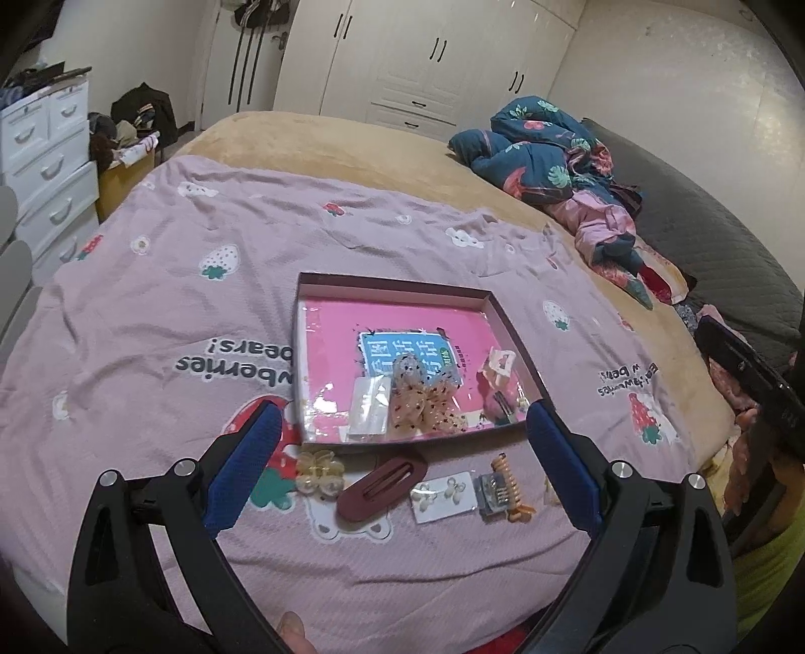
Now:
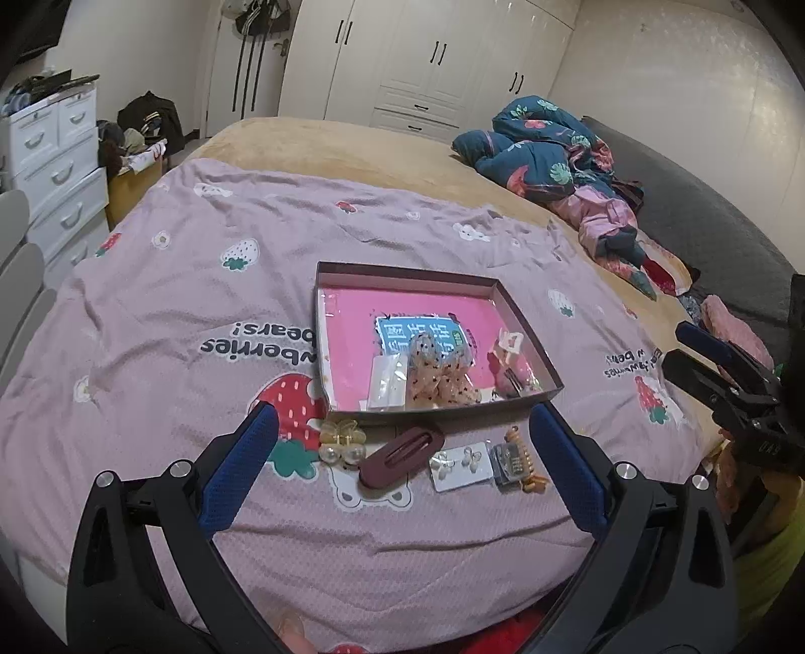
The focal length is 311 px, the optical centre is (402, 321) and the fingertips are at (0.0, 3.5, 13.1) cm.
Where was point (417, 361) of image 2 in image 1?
[401, 385]
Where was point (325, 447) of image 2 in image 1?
[301, 479]
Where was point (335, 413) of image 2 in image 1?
[311, 444]
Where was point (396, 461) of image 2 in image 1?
[375, 494]
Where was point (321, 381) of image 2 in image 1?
[299, 404]
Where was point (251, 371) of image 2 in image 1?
[226, 392]
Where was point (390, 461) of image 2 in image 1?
[368, 493]
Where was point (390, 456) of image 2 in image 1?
[368, 488]
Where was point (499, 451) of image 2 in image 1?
[485, 481]
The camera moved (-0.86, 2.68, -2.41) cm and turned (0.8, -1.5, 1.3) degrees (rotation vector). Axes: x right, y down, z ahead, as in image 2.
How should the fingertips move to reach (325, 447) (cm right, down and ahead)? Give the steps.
In image 1: (301, 479)
Lens distortion: too large to triangulate
Depth by eye ≈ 25.3 cm
Right of the camera ≈ -6.8 cm
Down from the camera ≈ 11.3 cm
Offset = (right, down, depth) - fingertips = (-6.8, 11.3, 25.3) - (0.0, 3.5, 13.1) = (-6.8, 7.8, 12.2) cm
Between the fingers? no
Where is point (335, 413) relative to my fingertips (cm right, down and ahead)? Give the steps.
In image 1: (311, 444)
Lens distortion: too large to triangulate
Depth by eye ≈ 26.2 cm
Right of the camera ≈ -5.9 cm
Down from the camera ≈ 8.2 cm
Offset = (right, down, depth) - fingertips = (-5.9, 8.2, 26.2) - (0.0, 3.5, 13.1) = (-5.9, 4.7, 13.1) cm
Between the fingers? no
